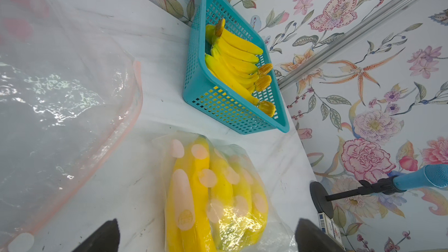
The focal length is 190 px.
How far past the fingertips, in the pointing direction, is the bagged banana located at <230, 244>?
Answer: Approx. 2.9 inches
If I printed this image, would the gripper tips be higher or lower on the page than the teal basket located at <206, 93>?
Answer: Lower
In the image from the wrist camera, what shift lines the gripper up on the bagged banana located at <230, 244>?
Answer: Right 1.0 inches, down 5.0 inches
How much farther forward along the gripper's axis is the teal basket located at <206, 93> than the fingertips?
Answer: Approx. 10.4 inches
